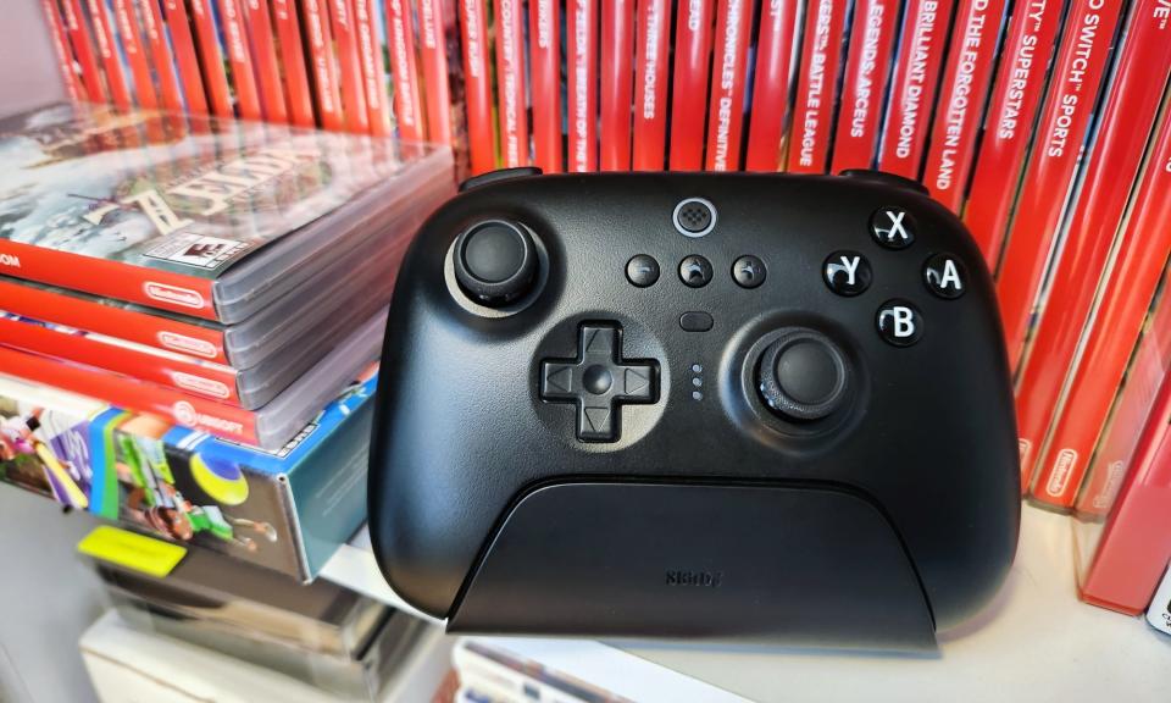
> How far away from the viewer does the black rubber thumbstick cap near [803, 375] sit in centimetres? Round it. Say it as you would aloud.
Twenty-six centimetres.
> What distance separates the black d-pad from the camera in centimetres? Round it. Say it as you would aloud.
Twenty-six centimetres.
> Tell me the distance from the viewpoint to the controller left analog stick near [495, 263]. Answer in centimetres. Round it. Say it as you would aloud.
Twenty-six centimetres.
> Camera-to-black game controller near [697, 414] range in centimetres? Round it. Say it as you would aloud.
Twenty-six centimetres.
